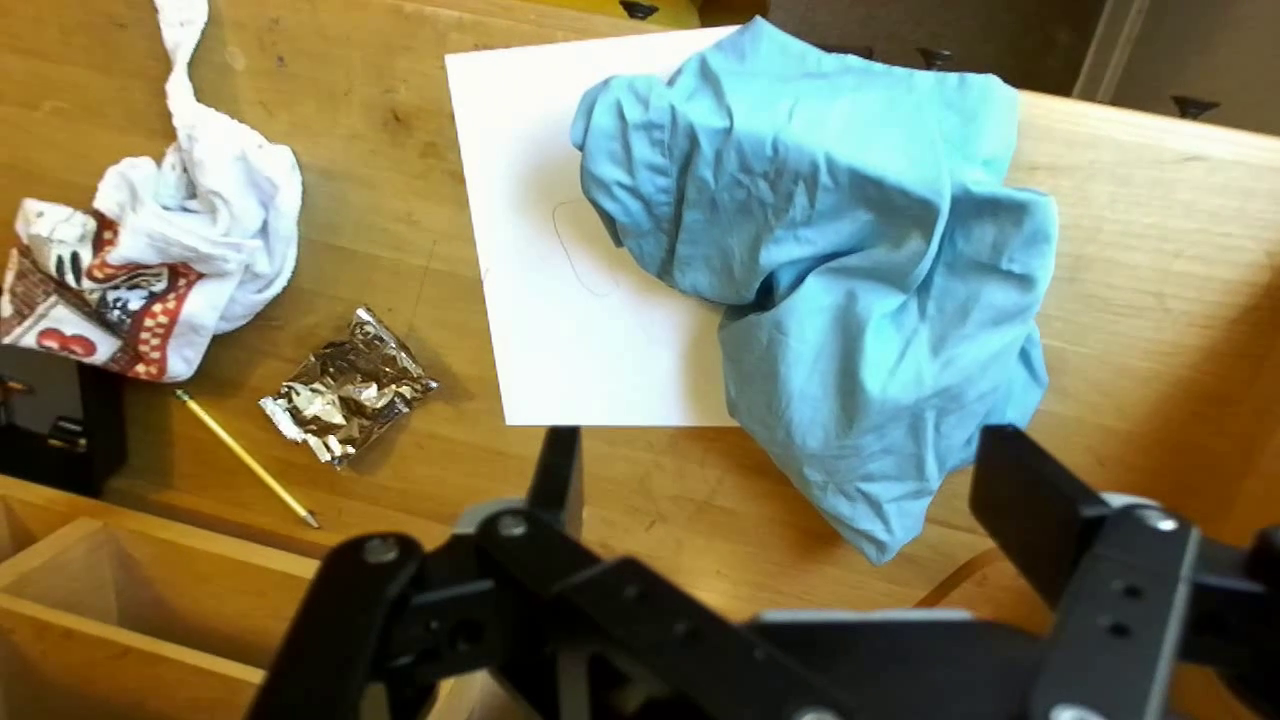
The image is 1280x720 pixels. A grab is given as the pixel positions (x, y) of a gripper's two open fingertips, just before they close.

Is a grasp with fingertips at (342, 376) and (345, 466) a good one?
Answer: Yes

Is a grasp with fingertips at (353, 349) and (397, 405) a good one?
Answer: No

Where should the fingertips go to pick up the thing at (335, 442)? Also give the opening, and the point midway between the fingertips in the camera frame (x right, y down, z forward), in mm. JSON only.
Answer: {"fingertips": [[345, 377], [400, 430]], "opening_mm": 63, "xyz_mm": [-228, 32, 617]}

